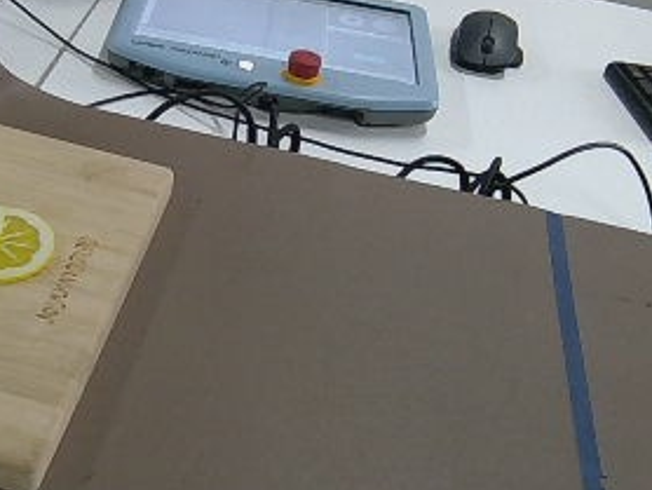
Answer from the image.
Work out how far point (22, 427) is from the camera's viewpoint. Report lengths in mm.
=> Roughly 443 mm from the viewpoint.
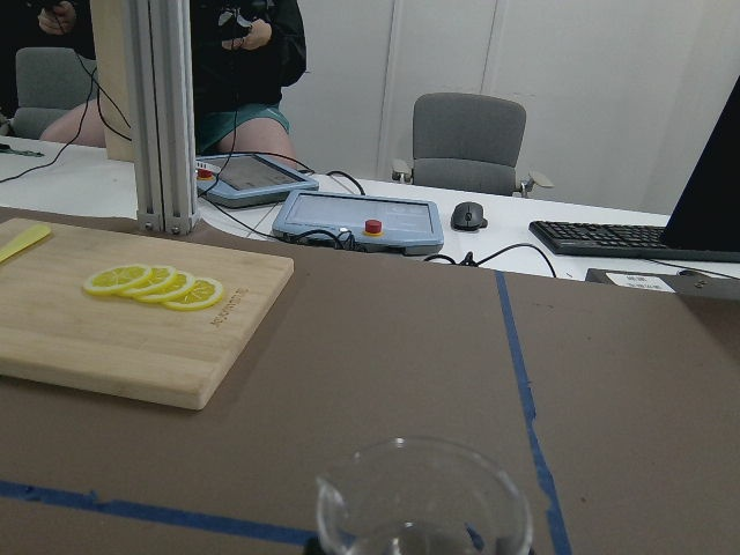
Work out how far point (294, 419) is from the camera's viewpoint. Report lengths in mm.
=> Roughly 382 mm from the viewpoint.
